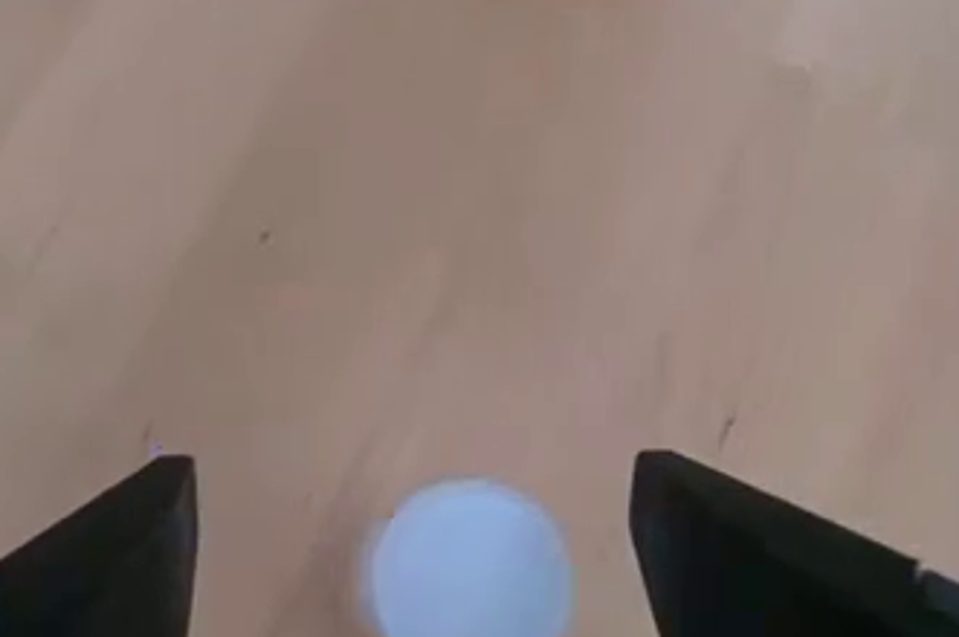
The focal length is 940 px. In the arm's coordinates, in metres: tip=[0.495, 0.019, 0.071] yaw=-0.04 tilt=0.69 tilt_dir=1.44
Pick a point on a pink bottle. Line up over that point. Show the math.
Pink bottle: pixel (467, 583)
Going straight down, the gripper lands at: (417, 523)
Gap right in the picture: about 0.006 m
Gap up in the picture: about -0.008 m
Picture right, in the arm's axes = (cos(yaw), sin(yaw)) = (cos(-0.04), sin(-0.04)) = (0.999, -0.040)
Picture up, in the arm's axes = (-sin(yaw), cos(yaw)) = (0.040, 0.999)
Move = gap right * picture right + gap up * picture up = 0.006 * (0.999, -0.040) + (-0.008) * (0.040, 0.999) = (0.006, -0.008) m
New position = tip + move = (0.495, 0.019) + (0.006, -0.008) = (0.501, 0.011) m
Length of the move = sqrt(0.006^2 + (-0.008)^2) = 0.010 m
Lined up before moving (within 0.02 m)? 0.010 < 0.02, so yes
